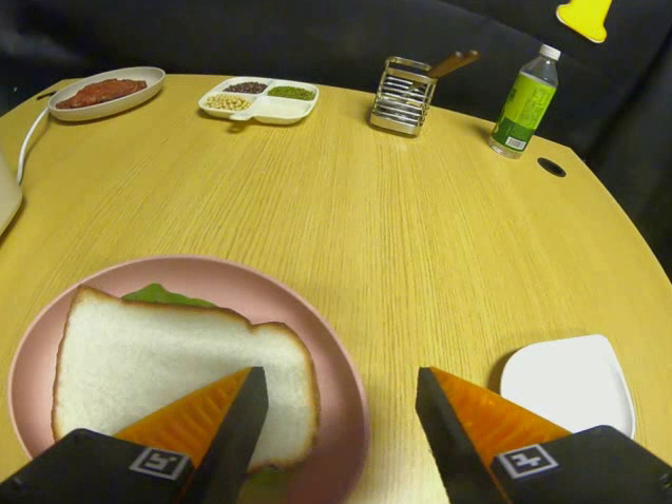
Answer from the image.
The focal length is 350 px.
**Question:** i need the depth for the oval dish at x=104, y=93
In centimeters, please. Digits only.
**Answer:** 38.9

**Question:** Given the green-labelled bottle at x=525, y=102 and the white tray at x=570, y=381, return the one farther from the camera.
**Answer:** green-labelled bottle

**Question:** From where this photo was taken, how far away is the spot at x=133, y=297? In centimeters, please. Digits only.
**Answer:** 17.7

